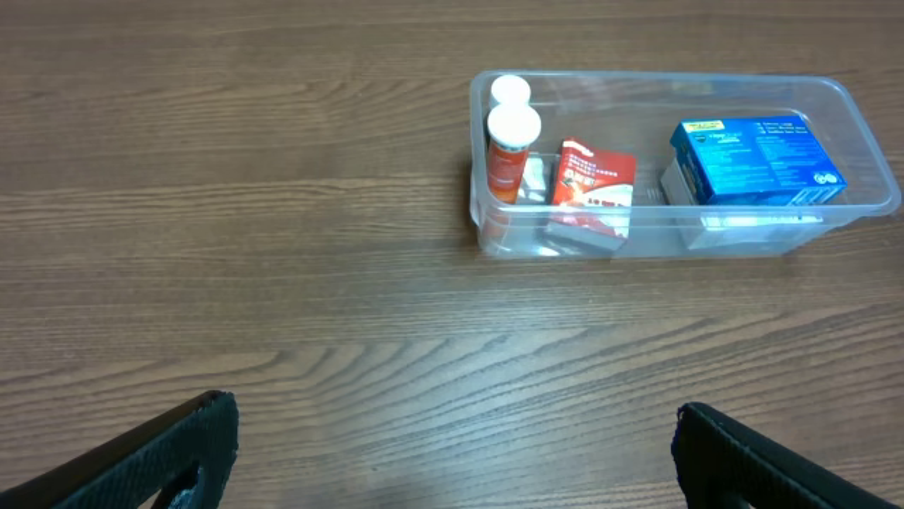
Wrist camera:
Q: How far is the container at pixel 613,108 from the tool's pointing line, up or down, in the wrist camera image?
A: Up 1 cm.
Q: The white cap at pixel 513,122: how far above or below the gripper axis, as the wrist camera sees it?
A: Up 2 cm.
Q: Could you estimate how far the blue lozenge box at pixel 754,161 is from the fingertips of the gripper?
A: 40 cm.
Q: what is distance of the container at pixel 613,108 to the camera
A: 41 cm.
Q: If the gripper moves 10 cm in the direction it points, is it still short of the white cap at pixel 513,122, or not? Return a boolean.
A: True
Q: does the tool need to go right to center on the white cap at pixel 513,122
Return a boolean.
A: True
